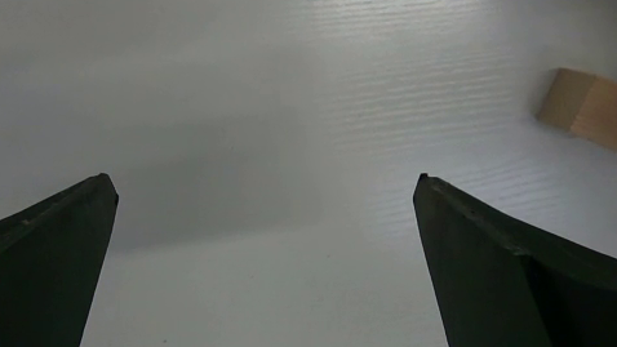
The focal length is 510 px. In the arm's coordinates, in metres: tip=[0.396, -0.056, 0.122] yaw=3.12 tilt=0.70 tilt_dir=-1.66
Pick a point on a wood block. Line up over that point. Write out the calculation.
Wood block: pixel (591, 106)
Where the gripper would land: (259, 124)
Error right in the image ≈ 0.158 m
Error up in the image ≈ 0.009 m
Image right, in the arm's axes = (cos(yaw), sin(yaw)) = (cos(3.12), sin(3.12)) = (-1.000, 0.022)
Image up, in the arm's axes = (-sin(yaw), cos(yaw)) = (-0.022, -1.000)
Move = error right × image right + error up × image up = 0.158 × (-1.000, 0.022) + 0.009 × (-0.022, -1.000) = (-0.158, -0.006) m
New position = tip + move = (0.396, -0.056) + (-0.158, -0.006) = (0.238, -0.062) m
Distance to move = √((-0.158)² + (-0.006)²) = 0.158 m
Already lined up (within 0.02 m)? 0.158 ≥ 0.02, so no
